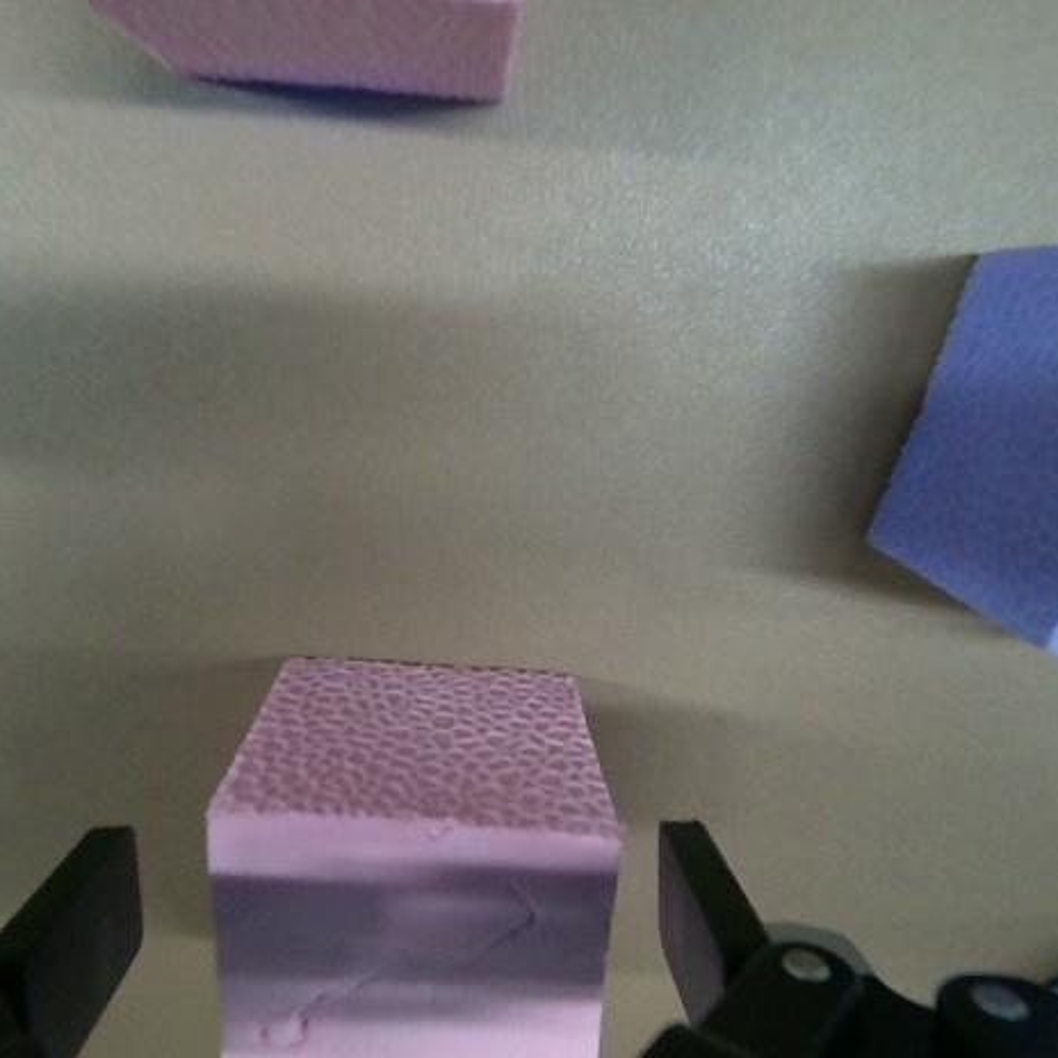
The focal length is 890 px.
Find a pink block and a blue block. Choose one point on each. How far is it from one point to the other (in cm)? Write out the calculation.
Pink block: at (416, 831), depth ≈ 12.7 cm
Blue block: at (1034, 500), depth ≈ 13.2 cm
Gap across the image ≈ 10.4 cm
Depth gap = 13.2 - 12.7 = 0.5 cm
Straight-line distance = √(gap across the image² + depth gap²) = √(10.4² + 0.5²) = 10.4 cm
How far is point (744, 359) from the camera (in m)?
0.17
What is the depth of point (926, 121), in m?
0.16
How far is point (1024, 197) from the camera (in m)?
0.16
